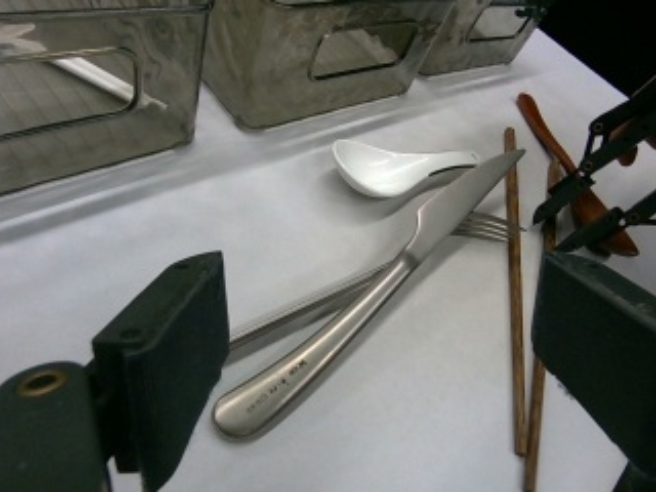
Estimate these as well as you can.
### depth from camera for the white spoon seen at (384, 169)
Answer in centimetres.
25.9 centimetres

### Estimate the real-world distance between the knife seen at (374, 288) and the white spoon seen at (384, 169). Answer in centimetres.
8.7 centimetres

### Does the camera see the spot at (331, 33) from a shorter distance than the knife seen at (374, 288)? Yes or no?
no

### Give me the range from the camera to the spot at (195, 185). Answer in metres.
0.224 metres

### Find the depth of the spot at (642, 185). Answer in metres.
0.375 metres

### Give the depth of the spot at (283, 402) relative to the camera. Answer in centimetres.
16.9 centimetres

